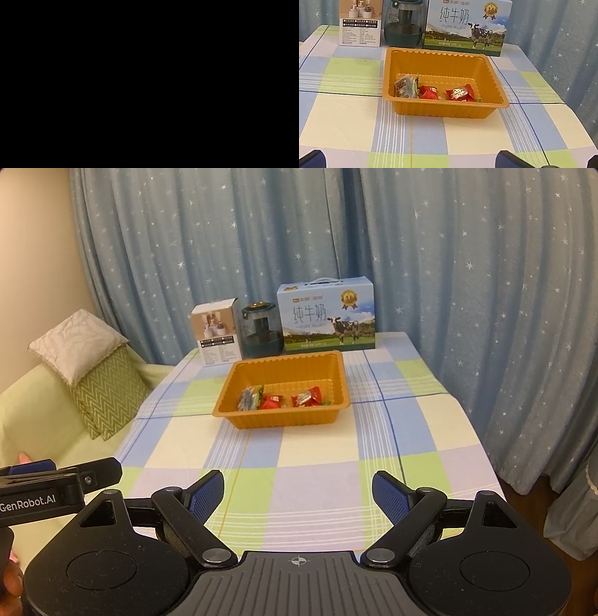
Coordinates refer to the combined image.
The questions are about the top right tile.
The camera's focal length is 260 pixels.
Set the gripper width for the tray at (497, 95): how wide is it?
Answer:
roughly 279 millimetres
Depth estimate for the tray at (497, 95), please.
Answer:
That's 584 millimetres.
